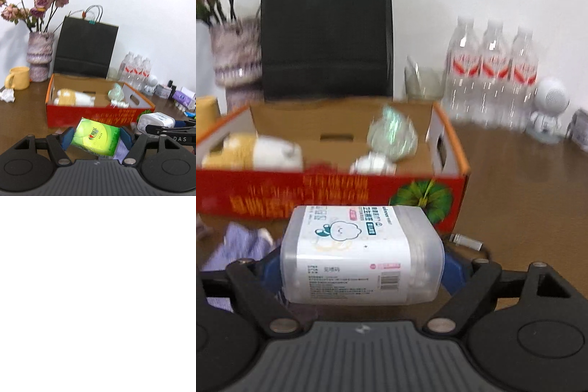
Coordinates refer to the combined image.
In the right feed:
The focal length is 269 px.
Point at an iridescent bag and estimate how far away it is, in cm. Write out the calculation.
Position in the image: (392, 136)
Opposite edges: (372, 123), (416, 150)
Span in pixels = √((416 − 372)² + (150 − 123)²) = 52 px
Physical span ≈ 7.3 cm
Distance = focal length × physical span / span in pixels = 269 × 7.3 / 52 = 37.8 cm
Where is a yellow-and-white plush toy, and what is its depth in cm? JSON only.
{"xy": [256, 150], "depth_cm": 33.0}
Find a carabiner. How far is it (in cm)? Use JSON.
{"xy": [466, 242], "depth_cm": 24.5}
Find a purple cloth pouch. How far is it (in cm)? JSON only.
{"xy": [237, 248], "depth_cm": 19.8}
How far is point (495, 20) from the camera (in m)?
0.434
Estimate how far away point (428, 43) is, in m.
0.500
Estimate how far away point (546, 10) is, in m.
0.383
